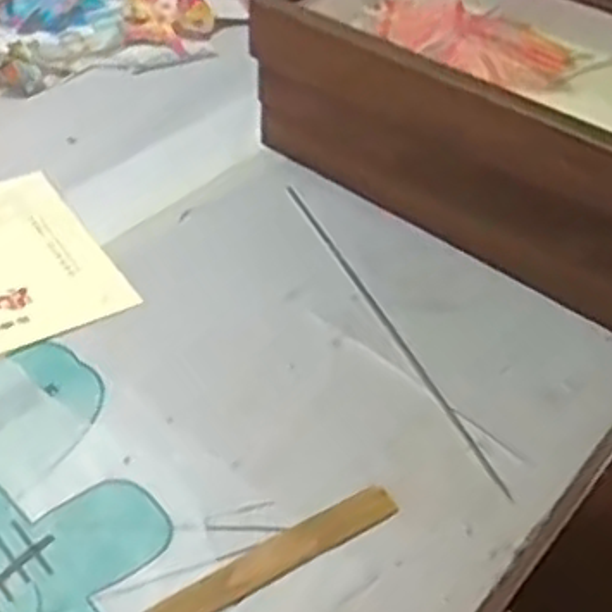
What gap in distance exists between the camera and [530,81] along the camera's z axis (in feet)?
2.22

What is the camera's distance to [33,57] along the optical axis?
898mm

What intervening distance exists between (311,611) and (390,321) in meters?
0.23

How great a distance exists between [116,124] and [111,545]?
1.441ft

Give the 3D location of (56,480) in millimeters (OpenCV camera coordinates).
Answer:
(-136, 95, 531)

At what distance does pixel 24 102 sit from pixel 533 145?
46.7 cm

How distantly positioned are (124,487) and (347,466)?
124 millimetres

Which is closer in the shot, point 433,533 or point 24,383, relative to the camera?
point 433,533

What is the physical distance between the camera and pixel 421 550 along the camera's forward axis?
50.9 centimetres

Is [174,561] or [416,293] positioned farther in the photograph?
[416,293]

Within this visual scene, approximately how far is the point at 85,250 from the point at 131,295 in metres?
0.06

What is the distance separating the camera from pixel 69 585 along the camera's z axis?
1.577ft

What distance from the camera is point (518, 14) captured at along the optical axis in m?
0.78

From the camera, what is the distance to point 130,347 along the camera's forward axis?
0.61 meters

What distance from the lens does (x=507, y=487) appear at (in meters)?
0.54

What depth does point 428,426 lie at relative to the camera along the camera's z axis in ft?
1.88

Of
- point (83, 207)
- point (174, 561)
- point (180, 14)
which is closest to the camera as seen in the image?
point (174, 561)

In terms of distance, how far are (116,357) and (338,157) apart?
0.25 metres

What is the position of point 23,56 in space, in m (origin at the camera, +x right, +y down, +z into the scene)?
(-0.261, -0.230, 0.895)

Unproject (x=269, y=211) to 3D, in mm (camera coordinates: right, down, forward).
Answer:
(-28, -72, 741)

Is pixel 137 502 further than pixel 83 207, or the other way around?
pixel 83 207

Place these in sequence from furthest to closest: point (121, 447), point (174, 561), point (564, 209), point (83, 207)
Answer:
point (83, 207), point (564, 209), point (121, 447), point (174, 561)

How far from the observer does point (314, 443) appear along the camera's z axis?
0.56 meters
